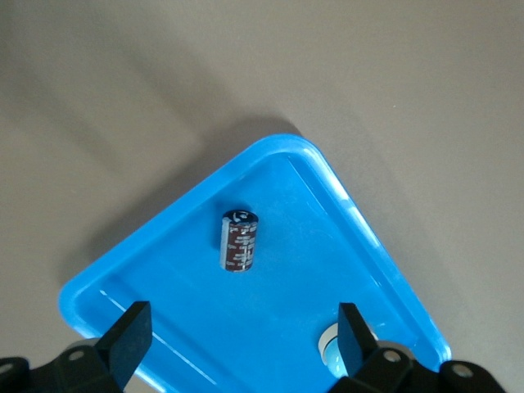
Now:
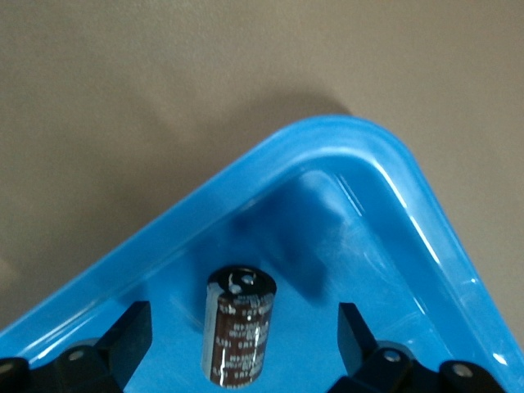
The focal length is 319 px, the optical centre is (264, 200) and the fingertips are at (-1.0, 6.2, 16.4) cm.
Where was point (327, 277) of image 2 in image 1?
[286, 216]
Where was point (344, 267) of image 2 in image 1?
[296, 210]
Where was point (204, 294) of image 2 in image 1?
[220, 224]
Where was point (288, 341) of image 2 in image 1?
[266, 253]
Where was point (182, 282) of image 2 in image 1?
[207, 219]
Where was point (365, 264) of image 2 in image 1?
[307, 208]
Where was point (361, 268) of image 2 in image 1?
[305, 210]
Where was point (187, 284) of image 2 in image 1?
[209, 220]
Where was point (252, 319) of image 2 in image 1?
[246, 234]
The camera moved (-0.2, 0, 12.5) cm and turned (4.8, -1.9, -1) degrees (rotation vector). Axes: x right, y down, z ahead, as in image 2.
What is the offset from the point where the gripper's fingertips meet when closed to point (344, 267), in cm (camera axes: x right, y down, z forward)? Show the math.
Same point in image 1: (296, 210)
Lens distortion: small
With the camera's turn undone = (296, 210) rotated by (-4.8, 1.9, 1) degrees = (307, 238)
Shift in x = 307 - 344 = -37 px
Pixels from centre = 307 - 264 = 43 px
Depth = (focal length * move right - pixels from centre * move ahead) / shift = (319 * (-0.2) - 43 * 12.5) / (-37) = (-63.8 - 537.5) / (-37) = -601.3 / (-37) = 16.3 cm
Right of the camera = (x - centre x) * depth / focal length = (344 - 264) * 16.3 / 319 = 4.1 cm
Down from the camera = (y - centre y) * depth / focal length = (267 - 200) * 16.3 / 319 = 3.4 cm
Offset = (right, down, depth) - fingertips = (4.1, 3.4, 16.3) - (-1.0, 6.2, 16.4) = (5.1, -2.8, -0.1) cm
Is that point where the fingertips would close? no
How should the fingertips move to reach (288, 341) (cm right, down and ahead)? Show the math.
Same point in image 1: (266, 253)
Lens distortion: small
With the camera's turn undone = (266, 253) rotated by (-4.8, 1.9, 1) degrees = (276, 281)
Shift in y = 281 - 341 = -60 px
Pixels from centre = 281 - 200 = 81 px
Depth = (focal length * move down - pixels from centre * move ahead) / shift = (319 * 0 - 81 * 12.5) / (-60) = (0 - 1012.5) / (-60) = -1012.5 / (-60) = 16.9 cm
Right of the camera = (x - centre x) * depth / focal length = (288 - 264) * 16.9 / 319 = 1.3 cm
Down from the camera = (y - centre y) * depth / focal length = (341 - 200) * 16.9 / 319 = 7.5 cm
Offset = (right, down, depth) - fingertips = (1.3, 7.5, 16.9) - (-1.0, 6.2, 16.4) = (2.3, 1.3, 0.5) cm
Is that point where the fingertips would close? maybe
